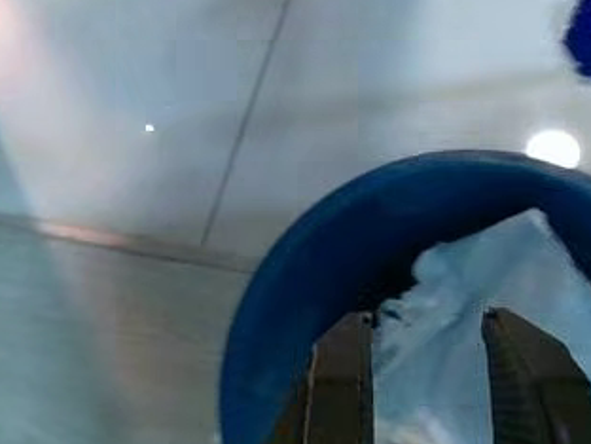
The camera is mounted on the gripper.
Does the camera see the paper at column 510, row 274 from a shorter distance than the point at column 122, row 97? Yes
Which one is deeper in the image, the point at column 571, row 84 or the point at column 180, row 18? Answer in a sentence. The point at column 180, row 18 is further.
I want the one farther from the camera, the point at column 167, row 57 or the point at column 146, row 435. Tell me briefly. Farther: the point at column 167, row 57
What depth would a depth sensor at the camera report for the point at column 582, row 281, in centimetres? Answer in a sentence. It's about 43.9 cm away.
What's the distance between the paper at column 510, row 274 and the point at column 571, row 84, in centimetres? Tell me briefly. Looks like 38.7 cm.
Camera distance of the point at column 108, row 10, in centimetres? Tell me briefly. Depth: 97.8 cm.
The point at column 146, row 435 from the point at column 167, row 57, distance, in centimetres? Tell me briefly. Approximately 43.5 cm.
